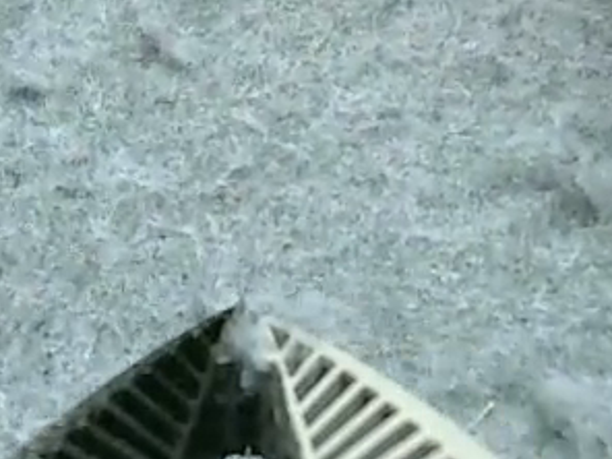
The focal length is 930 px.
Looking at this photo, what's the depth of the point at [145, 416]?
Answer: Measured from the camera, the point at [145, 416] is 0.109 metres away.
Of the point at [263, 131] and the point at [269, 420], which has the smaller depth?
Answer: Comparing how far the point at [263, 131] and the point at [269, 420] are from the camera, the nearer is the point at [269, 420].
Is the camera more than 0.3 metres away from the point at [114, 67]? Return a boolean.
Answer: false
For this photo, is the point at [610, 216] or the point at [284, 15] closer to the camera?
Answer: In this photo, of the point at [610, 216] and the point at [284, 15], the one closer to the camera is the point at [610, 216].
